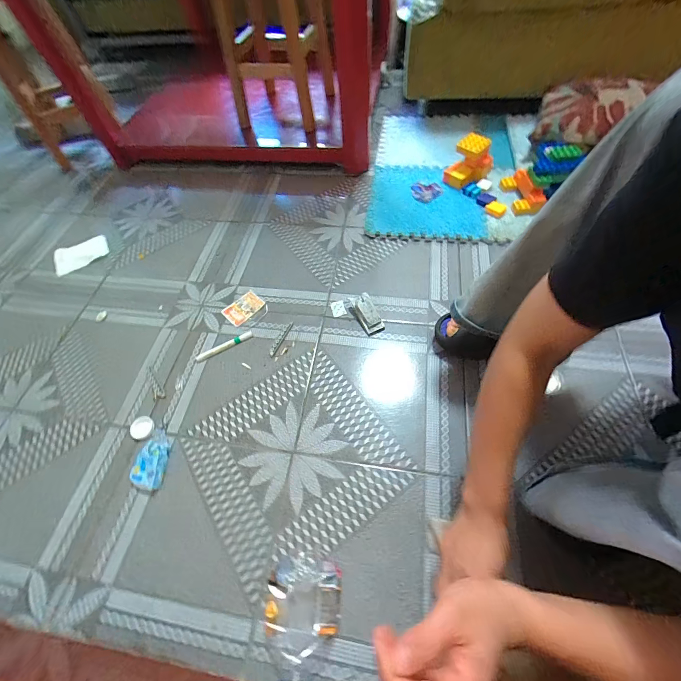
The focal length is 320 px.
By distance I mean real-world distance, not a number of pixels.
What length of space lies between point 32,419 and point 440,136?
131.2 cm

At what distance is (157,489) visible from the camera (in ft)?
1.801

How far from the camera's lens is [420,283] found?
0.762 meters

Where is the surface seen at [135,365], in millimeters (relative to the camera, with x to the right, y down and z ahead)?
(-448, 54, 695)

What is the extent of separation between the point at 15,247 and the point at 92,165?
0.402m

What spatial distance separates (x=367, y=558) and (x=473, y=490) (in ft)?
0.691

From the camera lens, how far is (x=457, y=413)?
59.0 centimetres

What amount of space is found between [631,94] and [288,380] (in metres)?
1.074

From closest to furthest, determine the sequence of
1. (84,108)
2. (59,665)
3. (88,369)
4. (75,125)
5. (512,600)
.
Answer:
(512,600) → (59,665) → (88,369) → (84,108) → (75,125)

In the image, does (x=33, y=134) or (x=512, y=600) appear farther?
(x=33, y=134)

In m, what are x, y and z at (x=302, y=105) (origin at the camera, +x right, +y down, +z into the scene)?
(-0.131, -0.821, 1.108)

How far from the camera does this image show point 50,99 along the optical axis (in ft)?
3.279

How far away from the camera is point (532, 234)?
1.287 feet

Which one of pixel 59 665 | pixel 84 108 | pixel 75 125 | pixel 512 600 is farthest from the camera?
pixel 75 125

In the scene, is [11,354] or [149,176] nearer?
[11,354]

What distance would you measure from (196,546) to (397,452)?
14.12 inches

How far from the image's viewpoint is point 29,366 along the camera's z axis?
0.697 meters

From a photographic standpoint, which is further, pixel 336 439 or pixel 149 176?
pixel 149 176

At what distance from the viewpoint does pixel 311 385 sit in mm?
643

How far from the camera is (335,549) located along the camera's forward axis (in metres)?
0.490

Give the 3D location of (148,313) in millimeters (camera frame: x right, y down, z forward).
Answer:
(-462, -65, 765)

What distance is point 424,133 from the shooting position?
1056 millimetres

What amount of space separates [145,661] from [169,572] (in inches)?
3.88
